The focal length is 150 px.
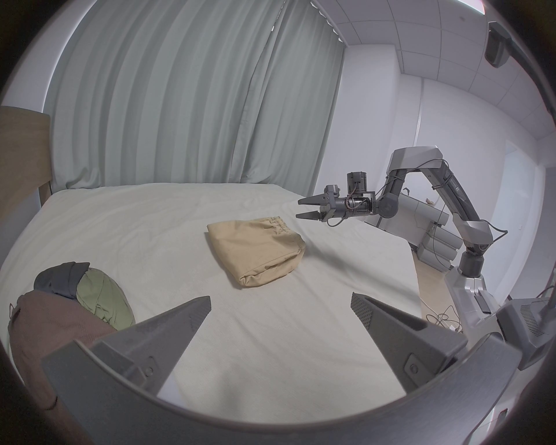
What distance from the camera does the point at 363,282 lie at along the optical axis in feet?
1.312

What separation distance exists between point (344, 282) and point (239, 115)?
1.373 metres

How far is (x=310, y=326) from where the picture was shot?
25.1cm

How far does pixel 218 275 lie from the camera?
31.9cm

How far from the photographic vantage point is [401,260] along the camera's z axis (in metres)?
0.591

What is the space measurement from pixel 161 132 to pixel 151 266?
38.63 inches

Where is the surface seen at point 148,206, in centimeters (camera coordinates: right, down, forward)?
(-55.6, -7.1, 52.0)

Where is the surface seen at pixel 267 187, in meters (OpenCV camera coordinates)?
(-0.097, -0.336, 1.420)

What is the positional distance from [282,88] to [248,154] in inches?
29.83

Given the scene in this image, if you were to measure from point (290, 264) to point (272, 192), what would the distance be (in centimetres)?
93.2

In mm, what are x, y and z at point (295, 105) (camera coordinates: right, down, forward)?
(190, -1257, 1359)

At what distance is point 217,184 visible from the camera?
1.128 meters

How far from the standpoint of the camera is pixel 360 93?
1565 millimetres

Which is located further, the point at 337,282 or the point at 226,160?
the point at 226,160

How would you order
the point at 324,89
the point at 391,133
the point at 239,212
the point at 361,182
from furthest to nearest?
1. the point at 391,133
2. the point at 324,89
3. the point at 239,212
4. the point at 361,182

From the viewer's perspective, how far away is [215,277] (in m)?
0.309

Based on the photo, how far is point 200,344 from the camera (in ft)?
0.575

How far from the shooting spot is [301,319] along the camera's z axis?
264 millimetres

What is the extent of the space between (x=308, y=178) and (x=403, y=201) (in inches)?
59.11

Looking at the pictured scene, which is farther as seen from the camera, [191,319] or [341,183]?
[341,183]

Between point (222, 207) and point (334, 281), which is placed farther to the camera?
point (222, 207)

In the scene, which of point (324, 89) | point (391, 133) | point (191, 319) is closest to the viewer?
point (191, 319)

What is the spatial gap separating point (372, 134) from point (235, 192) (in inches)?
80.86
